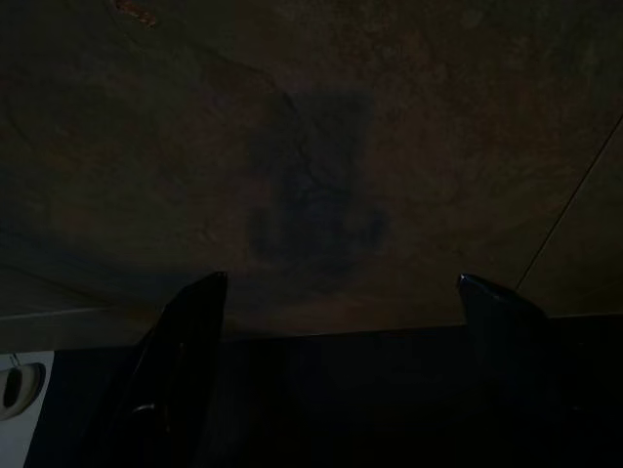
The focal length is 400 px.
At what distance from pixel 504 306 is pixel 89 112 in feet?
0.698

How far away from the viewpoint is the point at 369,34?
17.1 cm

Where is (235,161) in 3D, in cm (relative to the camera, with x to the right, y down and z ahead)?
(-4.6, -4.4, 23.7)

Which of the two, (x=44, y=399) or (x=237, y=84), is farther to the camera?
(x=44, y=399)

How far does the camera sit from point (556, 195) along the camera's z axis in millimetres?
282

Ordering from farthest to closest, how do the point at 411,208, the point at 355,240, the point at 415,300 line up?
the point at 415,300 → the point at 355,240 → the point at 411,208

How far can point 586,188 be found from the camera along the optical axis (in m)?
0.272

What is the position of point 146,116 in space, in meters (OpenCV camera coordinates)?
(-0.087, -0.062, 0.206)

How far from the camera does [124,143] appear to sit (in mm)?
223

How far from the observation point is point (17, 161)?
0.795 feet

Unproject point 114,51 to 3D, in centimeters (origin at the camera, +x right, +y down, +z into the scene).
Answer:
(-8.9, -8.2, 17.6)

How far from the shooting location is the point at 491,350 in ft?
0.302

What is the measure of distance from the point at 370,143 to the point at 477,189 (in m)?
0.092

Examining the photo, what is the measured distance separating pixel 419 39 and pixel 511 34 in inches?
1.61

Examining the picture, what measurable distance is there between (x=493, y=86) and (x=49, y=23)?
0.673ft

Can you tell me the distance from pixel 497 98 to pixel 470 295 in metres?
0.144

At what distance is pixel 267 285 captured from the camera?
46.0 cm

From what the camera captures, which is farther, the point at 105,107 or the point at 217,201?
the point at 217,201

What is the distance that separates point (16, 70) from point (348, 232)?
233 millimetres

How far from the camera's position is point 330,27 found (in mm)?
168

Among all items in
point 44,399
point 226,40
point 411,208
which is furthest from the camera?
point 44,399

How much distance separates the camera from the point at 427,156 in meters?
0.239

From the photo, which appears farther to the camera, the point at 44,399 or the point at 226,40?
the point at 44,399
